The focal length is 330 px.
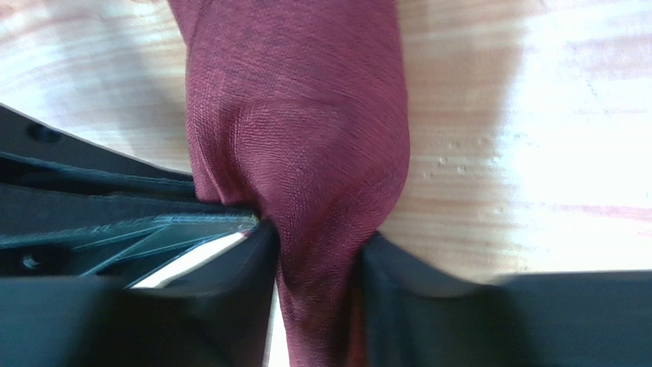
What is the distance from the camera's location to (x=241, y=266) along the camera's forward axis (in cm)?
8.5

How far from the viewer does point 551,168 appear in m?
0.112

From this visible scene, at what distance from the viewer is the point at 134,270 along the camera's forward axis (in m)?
0.144

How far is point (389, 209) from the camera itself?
4.81 inches

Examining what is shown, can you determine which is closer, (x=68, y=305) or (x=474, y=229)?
(x=68, y=305)

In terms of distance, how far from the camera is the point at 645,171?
0.103 metres

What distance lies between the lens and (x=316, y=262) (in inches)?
4.59

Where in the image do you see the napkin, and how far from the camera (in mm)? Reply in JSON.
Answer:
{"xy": [298, 114], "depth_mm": 111}

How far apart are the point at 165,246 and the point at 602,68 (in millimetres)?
170

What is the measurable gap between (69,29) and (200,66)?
102mm

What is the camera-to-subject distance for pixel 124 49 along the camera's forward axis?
157 mm

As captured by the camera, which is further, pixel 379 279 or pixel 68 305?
pixel 379 279

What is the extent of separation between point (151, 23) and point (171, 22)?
0.012 m

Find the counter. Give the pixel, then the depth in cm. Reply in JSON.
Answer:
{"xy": [527, 114], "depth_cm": 10.8}

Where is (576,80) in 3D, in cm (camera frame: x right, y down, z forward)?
(7.8, -3.1, 9.9)

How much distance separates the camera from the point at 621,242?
4.51 inches

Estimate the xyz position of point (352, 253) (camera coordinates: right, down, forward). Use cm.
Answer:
(1.1, 2.5, 11.6)

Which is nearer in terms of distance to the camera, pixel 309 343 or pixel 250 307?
pixel 250 307
